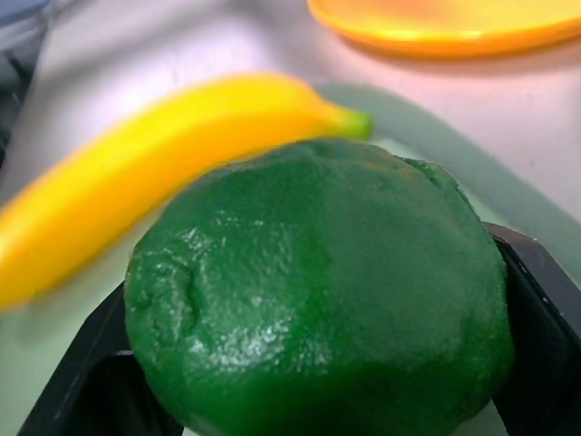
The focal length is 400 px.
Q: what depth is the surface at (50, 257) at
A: 0.14 metres
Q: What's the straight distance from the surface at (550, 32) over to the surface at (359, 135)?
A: 0.09 metres
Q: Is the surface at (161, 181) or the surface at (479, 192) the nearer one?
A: the surface at (479, 192)
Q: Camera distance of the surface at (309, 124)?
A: 0.16 metres
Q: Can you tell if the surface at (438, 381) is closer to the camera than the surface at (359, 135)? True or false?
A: true
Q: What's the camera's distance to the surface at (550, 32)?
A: 0.16 metres
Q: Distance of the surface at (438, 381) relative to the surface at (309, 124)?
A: 0.13 metres
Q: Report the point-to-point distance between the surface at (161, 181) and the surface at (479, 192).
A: 0.12 metres
